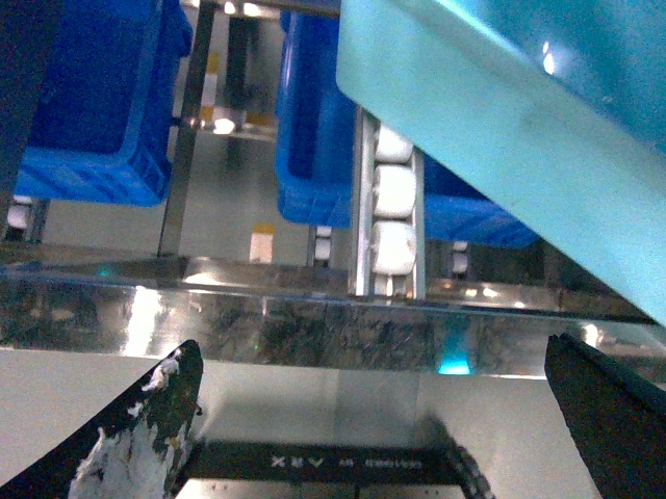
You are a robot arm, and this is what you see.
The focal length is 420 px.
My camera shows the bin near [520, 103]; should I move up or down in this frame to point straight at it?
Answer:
Go up to aim at the bin near [520, 103].
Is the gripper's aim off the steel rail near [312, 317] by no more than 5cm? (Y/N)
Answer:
N
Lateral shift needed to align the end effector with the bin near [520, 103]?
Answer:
That's 6.6cm right.
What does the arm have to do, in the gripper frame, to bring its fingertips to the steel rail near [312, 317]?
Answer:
Move the gripper 2.3cm left, 7.1cm down and 10.2cm forward.
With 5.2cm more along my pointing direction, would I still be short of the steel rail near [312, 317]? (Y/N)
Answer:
Y
